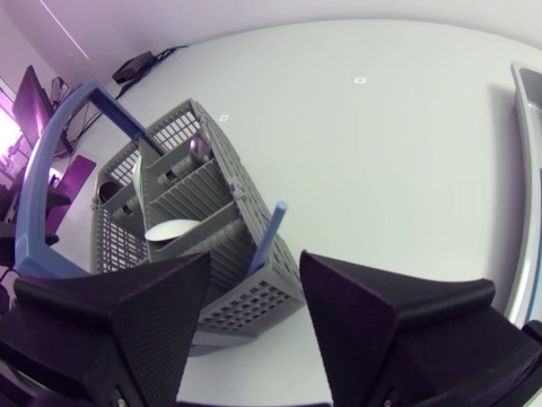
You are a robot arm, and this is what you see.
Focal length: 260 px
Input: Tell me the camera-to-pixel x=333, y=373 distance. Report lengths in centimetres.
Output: 8.2
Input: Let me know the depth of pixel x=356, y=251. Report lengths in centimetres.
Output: 22.8
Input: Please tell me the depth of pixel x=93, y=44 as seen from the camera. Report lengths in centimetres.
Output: 99.0
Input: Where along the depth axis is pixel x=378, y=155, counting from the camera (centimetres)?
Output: 26.9
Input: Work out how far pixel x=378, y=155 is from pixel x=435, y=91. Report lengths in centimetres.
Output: 14.9
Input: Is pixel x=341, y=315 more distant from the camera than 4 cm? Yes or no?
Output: Yes.
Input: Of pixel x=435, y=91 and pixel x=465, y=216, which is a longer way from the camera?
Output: pixel x=435, y=91
